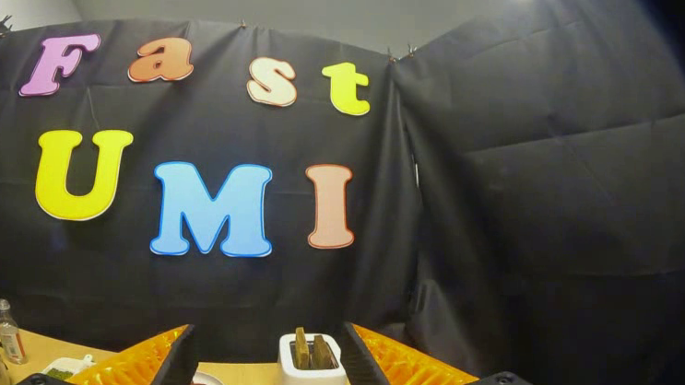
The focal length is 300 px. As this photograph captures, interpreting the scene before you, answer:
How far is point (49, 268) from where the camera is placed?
1.734 feet

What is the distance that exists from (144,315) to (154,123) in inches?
28.03

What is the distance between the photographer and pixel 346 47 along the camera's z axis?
1.348 m

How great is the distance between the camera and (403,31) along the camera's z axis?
2116 millimetres

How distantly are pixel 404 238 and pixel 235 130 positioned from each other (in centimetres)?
76.4

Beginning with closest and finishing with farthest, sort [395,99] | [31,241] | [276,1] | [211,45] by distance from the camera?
[31,241] → [211,45] → [395,99] → [276,1]

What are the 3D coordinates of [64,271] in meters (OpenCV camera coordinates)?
(-0.806, 0.270, 0.559)

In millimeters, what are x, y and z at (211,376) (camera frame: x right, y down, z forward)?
(-266, 477, 499)

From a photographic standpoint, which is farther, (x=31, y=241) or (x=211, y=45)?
(x=211, y=45)

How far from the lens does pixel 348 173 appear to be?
3.679ft

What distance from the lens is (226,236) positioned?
2.795 feet

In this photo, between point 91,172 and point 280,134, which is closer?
point 91,172

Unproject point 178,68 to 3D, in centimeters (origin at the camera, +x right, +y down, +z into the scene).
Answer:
(-58.2, -54.7, 89.9)

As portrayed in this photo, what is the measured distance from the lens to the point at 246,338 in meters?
0.810

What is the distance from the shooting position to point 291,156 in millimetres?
1037

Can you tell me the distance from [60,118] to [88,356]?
0.879 meters

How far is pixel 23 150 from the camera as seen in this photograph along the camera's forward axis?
1.726ft

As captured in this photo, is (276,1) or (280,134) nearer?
(280,134)

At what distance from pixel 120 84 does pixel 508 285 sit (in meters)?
1.477

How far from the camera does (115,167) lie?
713 millimetres

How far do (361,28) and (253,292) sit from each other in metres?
2.180

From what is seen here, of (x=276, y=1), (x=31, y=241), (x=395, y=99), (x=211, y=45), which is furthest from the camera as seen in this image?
(x=276, y=1)

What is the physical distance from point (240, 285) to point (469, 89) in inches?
43.20
